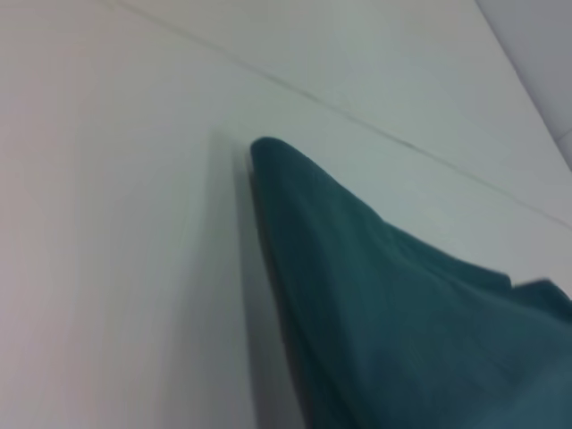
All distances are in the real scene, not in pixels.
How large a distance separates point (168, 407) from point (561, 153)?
83.4 cm

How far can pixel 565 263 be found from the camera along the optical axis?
0.574 metres

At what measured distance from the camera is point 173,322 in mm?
210

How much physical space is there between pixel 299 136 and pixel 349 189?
1.85 inches

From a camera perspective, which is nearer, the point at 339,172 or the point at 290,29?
the point at 339,172

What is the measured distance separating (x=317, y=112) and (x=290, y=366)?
20.3 cm

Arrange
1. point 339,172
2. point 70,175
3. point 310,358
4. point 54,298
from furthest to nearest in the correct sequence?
point 339,172 > point 310,358 > point 70,175 > point 54,298

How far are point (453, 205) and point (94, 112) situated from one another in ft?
1.034

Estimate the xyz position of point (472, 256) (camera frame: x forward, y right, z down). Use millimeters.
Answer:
(427, 150, 30)

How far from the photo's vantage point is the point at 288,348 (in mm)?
244

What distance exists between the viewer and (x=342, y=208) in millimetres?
319

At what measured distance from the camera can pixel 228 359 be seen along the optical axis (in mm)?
218

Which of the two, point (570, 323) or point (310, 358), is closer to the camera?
point (310, 358)

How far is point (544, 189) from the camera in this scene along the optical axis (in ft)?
2.215

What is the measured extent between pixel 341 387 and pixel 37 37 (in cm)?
21.0

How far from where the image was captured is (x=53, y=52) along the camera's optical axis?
0.247m

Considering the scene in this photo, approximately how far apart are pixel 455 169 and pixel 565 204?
0.278 metres

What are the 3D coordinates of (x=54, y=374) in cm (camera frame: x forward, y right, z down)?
(17.1, -7.0, 4.9)

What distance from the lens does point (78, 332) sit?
0.183 m

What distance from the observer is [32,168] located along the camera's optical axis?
0.673 feet

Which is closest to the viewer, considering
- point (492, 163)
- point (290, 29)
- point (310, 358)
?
point (310, 358)

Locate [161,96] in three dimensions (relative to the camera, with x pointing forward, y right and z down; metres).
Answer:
(0.280, -0.061, -0.063)

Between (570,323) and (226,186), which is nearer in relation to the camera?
(226,186)
